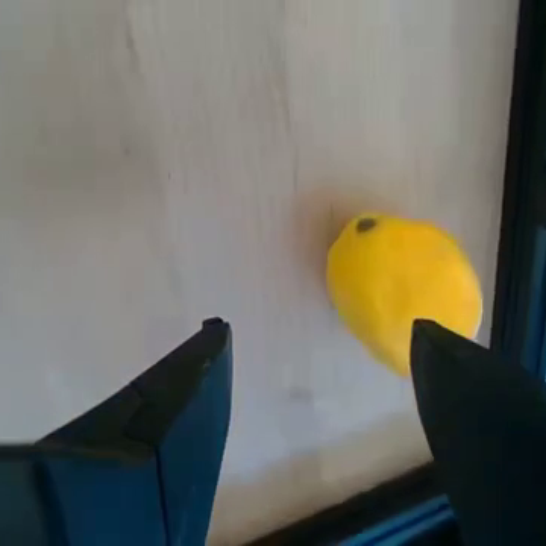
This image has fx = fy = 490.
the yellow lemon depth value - 6 inches
